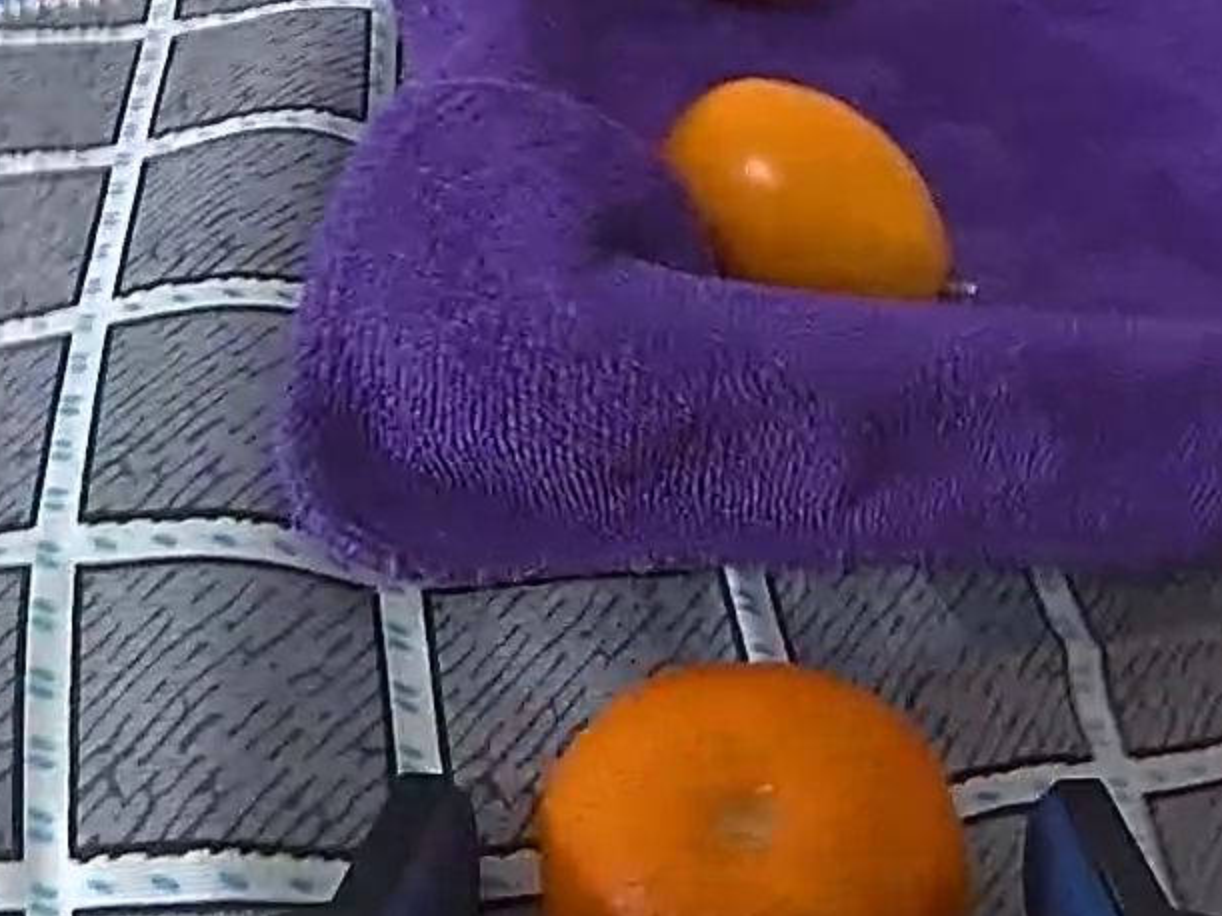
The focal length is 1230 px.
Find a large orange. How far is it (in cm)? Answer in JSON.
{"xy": [755, 875], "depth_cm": 9.7}
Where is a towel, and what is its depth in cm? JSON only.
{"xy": [1175, 225], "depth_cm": 21.9}
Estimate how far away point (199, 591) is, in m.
0.13
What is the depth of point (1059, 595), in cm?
16.1
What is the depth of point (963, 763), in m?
0.14
